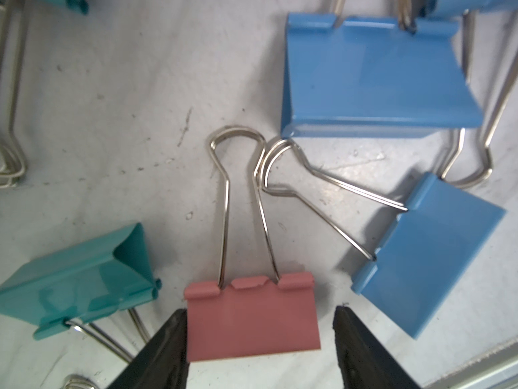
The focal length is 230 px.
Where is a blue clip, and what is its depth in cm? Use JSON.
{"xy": [373, 79], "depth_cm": 6.1}
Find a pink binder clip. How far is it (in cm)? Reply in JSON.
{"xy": [255, 317], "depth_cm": 8.2}
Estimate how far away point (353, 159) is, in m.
0.080
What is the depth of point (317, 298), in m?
0.098
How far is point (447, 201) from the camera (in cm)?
7.6
